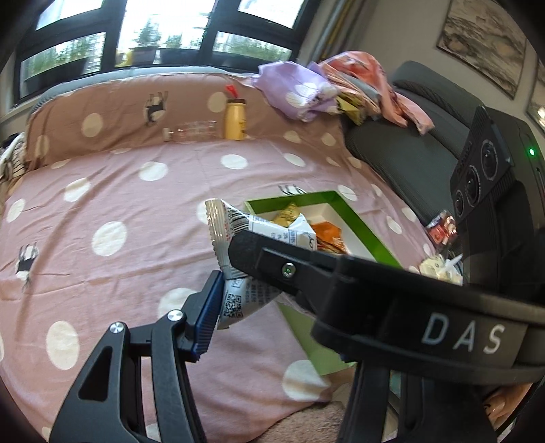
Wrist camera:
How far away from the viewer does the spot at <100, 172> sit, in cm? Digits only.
34.5
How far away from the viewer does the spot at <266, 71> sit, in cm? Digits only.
59.6
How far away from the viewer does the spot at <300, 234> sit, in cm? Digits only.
11.1
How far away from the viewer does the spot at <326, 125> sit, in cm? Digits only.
81.2
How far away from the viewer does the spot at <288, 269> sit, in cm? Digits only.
6.6
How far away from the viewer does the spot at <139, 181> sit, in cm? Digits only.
37.0
